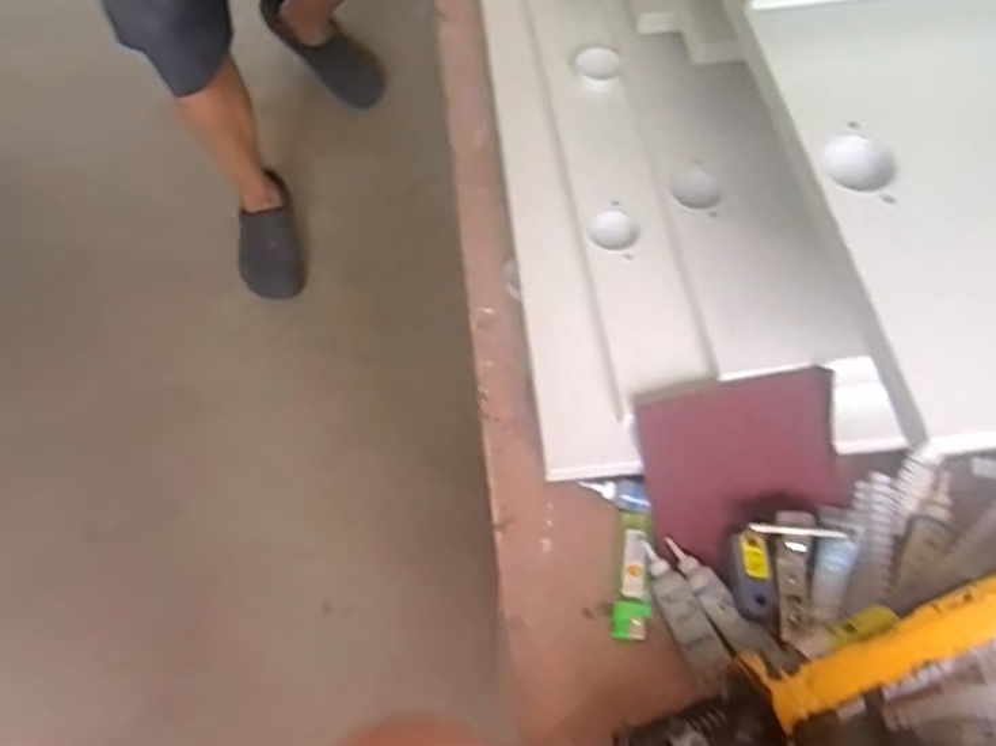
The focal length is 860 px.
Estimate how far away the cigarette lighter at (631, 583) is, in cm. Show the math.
Opposite edges: (641, 512), (628, 641)
Actual size ≈ 8.1 cm
Size in the image = √((641 − 628)² + (641 − 512)²) = 130 px
Distance = focal length × actual size ÷ size in the image = 860 × 8.1 ÷ 130 = 53.6 cm
